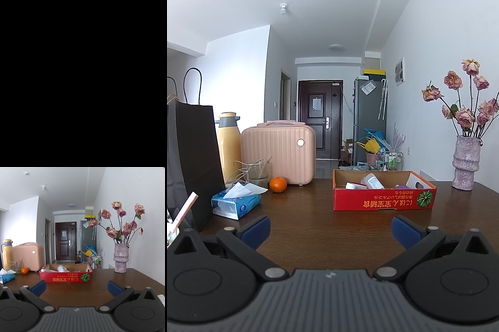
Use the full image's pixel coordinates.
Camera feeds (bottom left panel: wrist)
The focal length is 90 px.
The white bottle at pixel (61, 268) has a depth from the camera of 598 millimeters.
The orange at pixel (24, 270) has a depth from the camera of 649 millimeters.
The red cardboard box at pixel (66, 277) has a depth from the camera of 540 millimeters.
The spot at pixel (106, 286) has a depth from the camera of 493 millimeters.
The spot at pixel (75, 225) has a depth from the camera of 5007 millimeters.
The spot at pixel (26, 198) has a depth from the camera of 2664 millimeters.
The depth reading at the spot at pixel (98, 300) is 362 millimeters.
